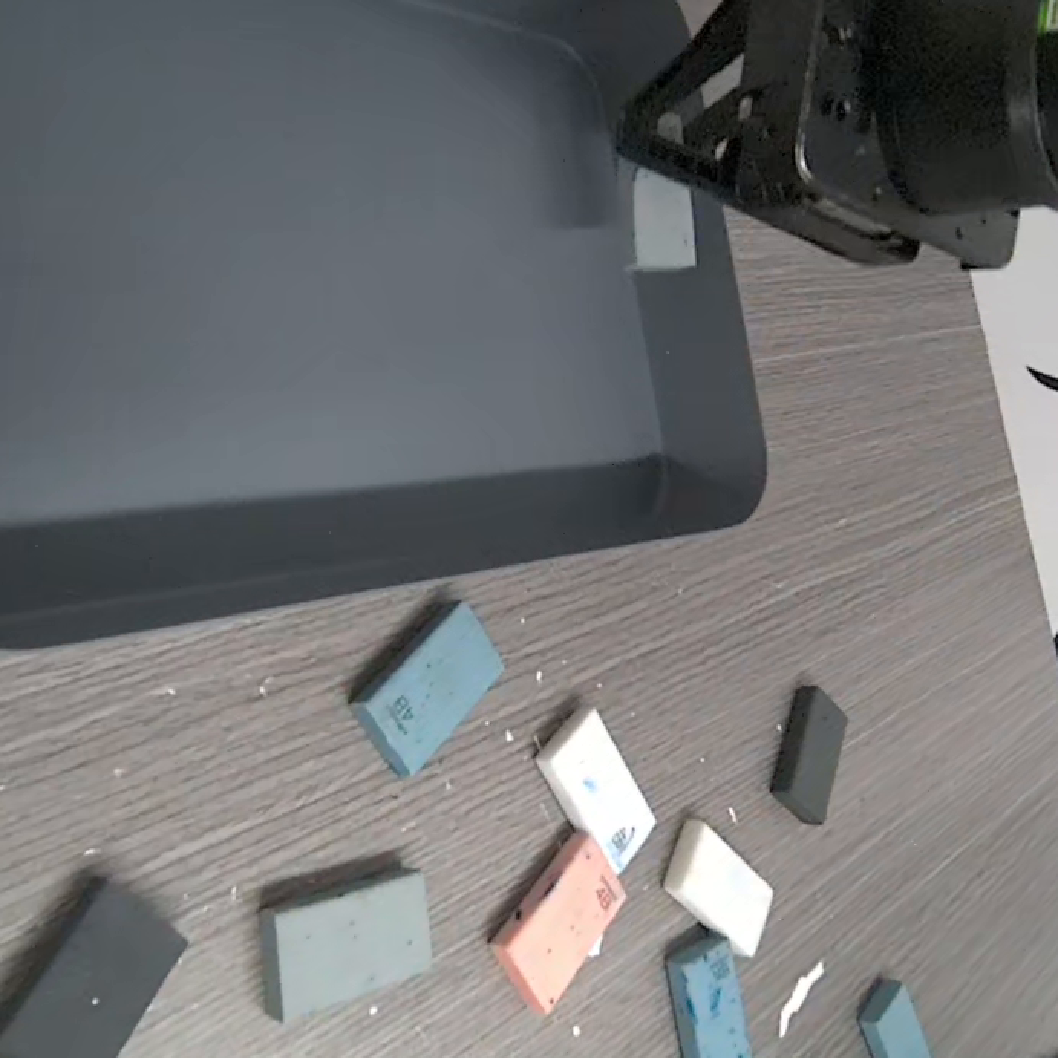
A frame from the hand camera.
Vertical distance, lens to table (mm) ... 249
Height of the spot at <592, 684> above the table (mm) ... 0
